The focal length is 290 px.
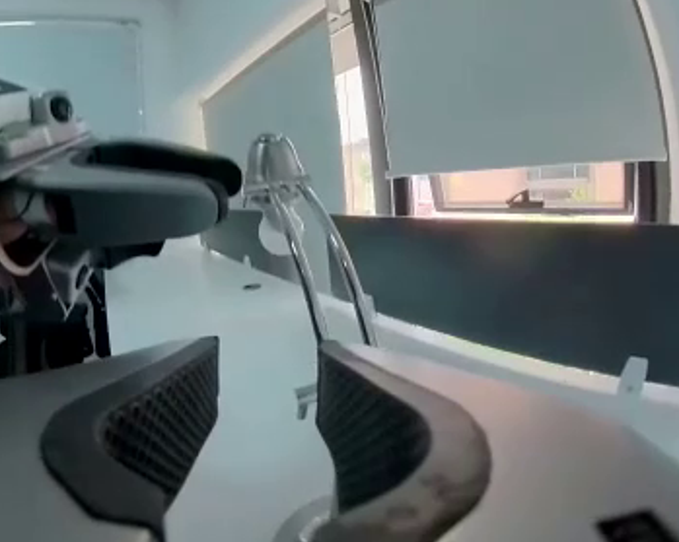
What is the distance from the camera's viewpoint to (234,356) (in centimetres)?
61.9

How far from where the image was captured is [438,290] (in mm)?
625

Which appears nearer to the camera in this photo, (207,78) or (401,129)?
(401,129)

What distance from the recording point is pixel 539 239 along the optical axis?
457mm

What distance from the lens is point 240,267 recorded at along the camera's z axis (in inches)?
50.55

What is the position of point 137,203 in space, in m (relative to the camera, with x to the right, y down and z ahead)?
(-0.089, -0.027, 0.107)

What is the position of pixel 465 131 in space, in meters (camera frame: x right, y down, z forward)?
(0.343, -0.344, 0.700)

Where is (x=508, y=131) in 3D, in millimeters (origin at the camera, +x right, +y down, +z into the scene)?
(422, -311, 631)

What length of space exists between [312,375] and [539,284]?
1.406 feet

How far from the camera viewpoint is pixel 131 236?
0.113 meters

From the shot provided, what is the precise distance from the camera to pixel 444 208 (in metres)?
1.224

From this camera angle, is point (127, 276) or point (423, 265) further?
point (127, 276)

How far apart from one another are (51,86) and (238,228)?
1.570 meters

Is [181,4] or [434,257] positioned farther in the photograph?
[181,4]

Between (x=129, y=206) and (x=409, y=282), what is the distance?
0.621 meters

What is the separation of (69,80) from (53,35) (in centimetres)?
34.9

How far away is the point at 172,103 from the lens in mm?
1523

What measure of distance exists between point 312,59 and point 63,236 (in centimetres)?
112.2

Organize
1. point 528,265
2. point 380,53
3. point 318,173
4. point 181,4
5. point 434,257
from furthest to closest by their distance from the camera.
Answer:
point 181,4, point 318,173, point 380,53, point 434,257, point 528,265

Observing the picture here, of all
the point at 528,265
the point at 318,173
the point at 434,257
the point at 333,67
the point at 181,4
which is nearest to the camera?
the point at 528,265

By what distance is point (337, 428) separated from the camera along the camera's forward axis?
96mm

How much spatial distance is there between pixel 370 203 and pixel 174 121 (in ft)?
4.974

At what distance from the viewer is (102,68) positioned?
3.837 ft
